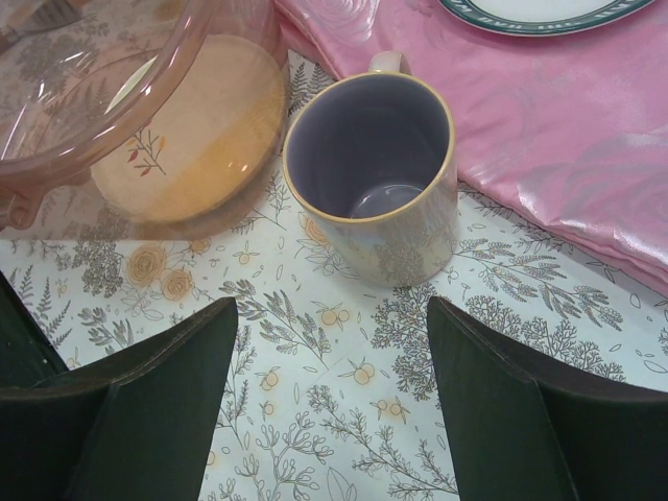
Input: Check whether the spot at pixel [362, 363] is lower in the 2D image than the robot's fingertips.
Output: yes
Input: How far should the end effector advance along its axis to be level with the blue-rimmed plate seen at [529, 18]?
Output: 10.6 in
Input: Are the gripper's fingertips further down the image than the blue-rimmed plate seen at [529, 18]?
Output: yes
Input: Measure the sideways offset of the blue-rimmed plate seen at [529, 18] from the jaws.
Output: 6.1 in right
